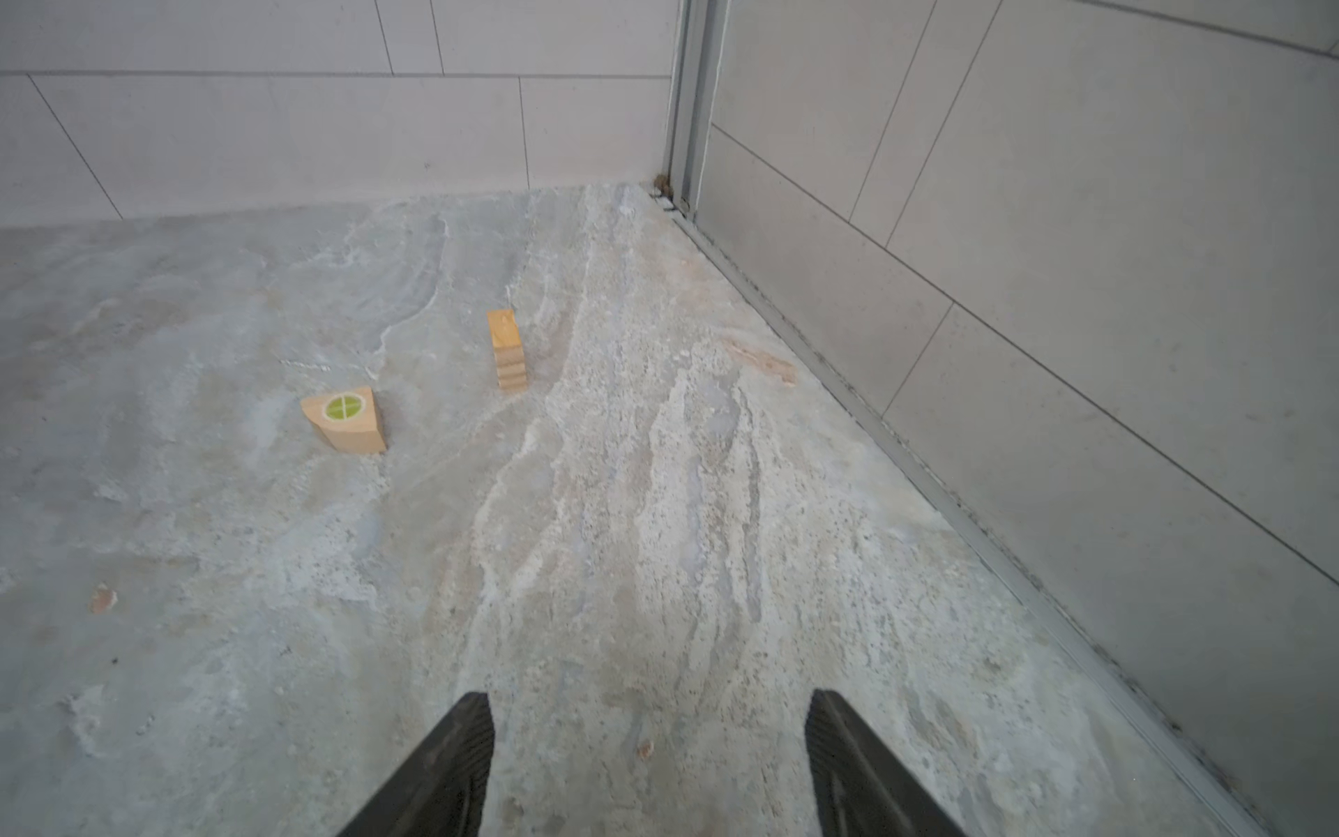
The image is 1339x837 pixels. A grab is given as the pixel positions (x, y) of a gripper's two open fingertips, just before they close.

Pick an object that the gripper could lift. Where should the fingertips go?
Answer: [[295, 454], [406, 409]]

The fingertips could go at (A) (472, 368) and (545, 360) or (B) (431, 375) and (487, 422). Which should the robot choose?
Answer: A

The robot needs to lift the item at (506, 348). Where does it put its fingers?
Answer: [[476, 369], [541, 359]]

